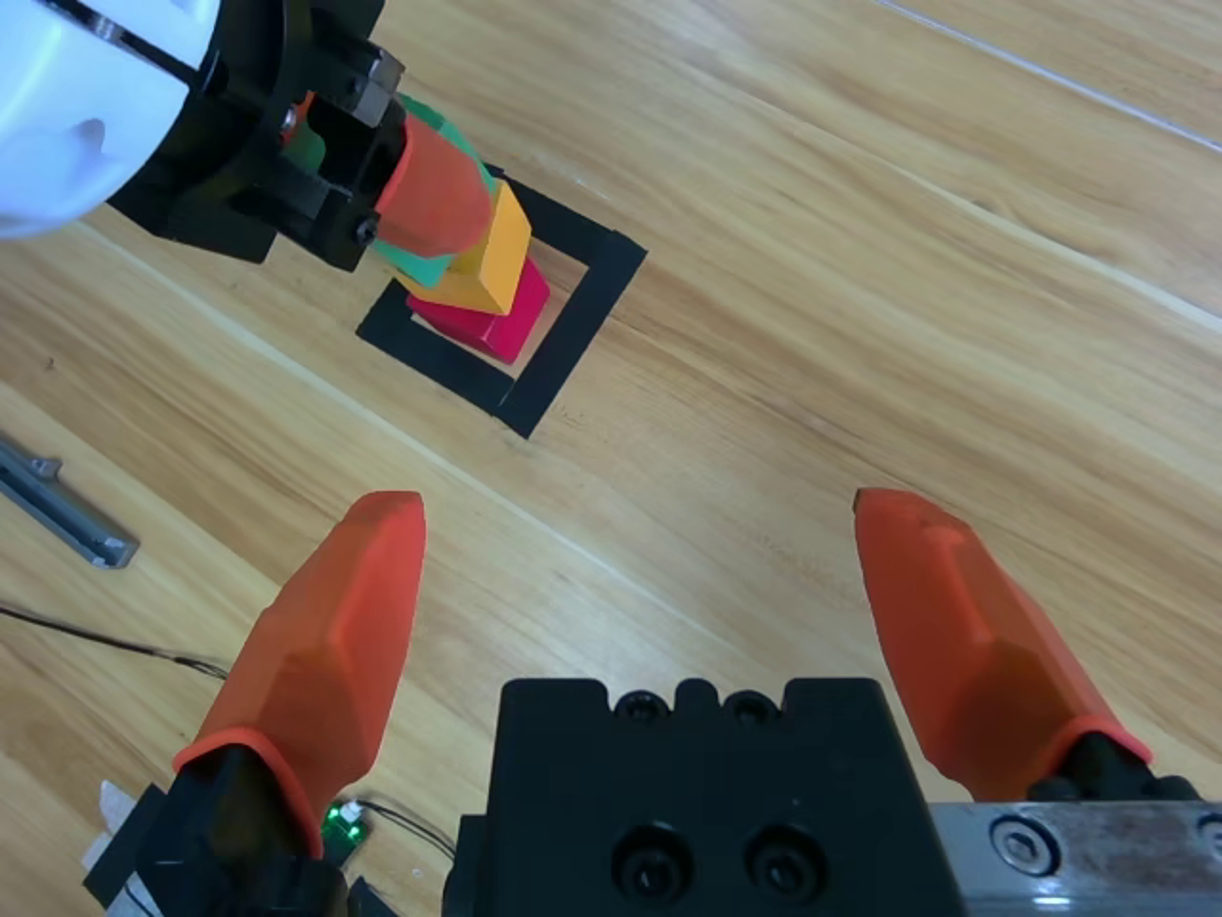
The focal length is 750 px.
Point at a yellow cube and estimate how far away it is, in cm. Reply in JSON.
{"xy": [482, 277], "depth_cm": 26.4}
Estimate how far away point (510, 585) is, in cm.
33.1
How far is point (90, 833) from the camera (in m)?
0.34
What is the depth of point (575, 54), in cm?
36.0
